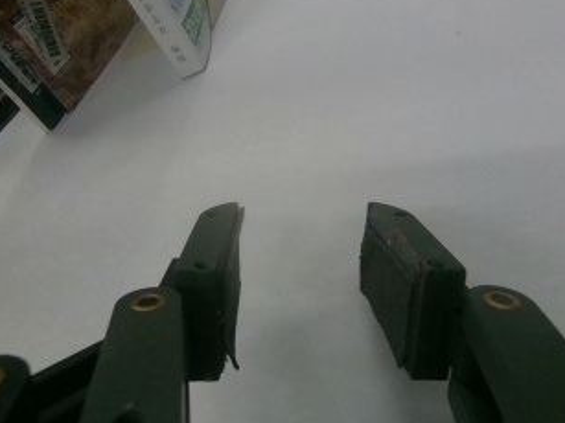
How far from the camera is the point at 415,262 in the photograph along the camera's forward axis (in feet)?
0.240

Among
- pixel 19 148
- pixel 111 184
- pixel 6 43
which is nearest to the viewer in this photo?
pixel 111 184

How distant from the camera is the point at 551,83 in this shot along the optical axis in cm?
13.9

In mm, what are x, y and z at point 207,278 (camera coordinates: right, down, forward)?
(-14, 12, 72)

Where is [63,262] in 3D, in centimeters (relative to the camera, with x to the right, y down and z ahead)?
(-10.2, 2.4, 18.1)

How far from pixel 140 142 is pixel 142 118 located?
0.073 feet

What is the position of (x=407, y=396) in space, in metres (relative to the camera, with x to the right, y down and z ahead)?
(0.031, 0.046, 0.101)

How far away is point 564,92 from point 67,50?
10.92 inches

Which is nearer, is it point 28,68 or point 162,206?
point 162,206

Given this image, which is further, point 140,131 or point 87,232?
point 140,131

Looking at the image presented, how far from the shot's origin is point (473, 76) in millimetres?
154

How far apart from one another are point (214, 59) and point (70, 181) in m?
0.109

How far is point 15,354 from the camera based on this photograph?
15.8 centimetres

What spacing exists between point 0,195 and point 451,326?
0.270m

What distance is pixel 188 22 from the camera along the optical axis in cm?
21.9

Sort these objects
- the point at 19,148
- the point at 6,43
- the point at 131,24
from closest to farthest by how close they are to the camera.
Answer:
the point at 6,43 < the point at 19,148 < the point at 131,24

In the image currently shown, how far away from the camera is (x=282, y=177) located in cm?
16.1

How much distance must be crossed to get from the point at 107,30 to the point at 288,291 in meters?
0.255

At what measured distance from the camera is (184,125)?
0.684 feet

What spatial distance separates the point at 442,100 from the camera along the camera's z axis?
0.153m

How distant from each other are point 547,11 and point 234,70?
0.144 metres

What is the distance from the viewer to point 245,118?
0.192m

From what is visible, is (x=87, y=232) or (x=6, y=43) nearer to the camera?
(x=87, y=232)
